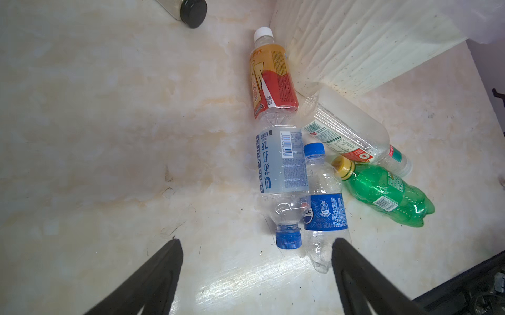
the green bottle at (383, 193) grip opening (m) = 0.051
which farther the green bottle at (383, 193) or the blue-capped bottle at (282, 168) = green bottle
est. length of the green bottle at (383, 193) (m) = 0.149
distance from the blue-capped bottle at (282, 168) to the green bottle at (383, 193) (m) = 0.155
